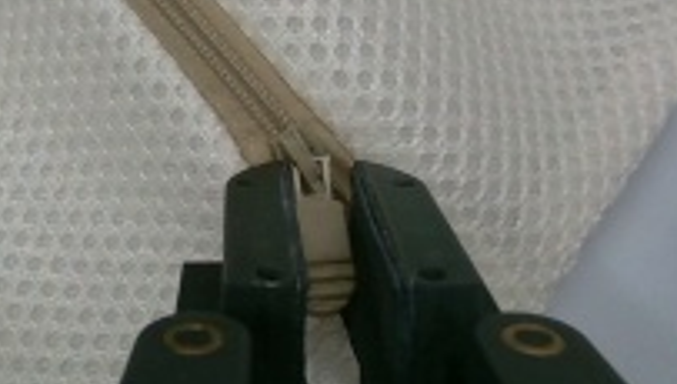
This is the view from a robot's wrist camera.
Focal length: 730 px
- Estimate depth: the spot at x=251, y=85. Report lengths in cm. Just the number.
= 10.4
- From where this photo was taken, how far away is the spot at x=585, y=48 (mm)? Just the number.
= 135
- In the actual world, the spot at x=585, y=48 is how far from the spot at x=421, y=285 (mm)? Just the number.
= 79
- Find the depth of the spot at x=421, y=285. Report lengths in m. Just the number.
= 0.074
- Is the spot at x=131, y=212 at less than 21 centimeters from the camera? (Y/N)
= Y
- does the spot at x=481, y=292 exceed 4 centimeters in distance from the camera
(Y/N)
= Y
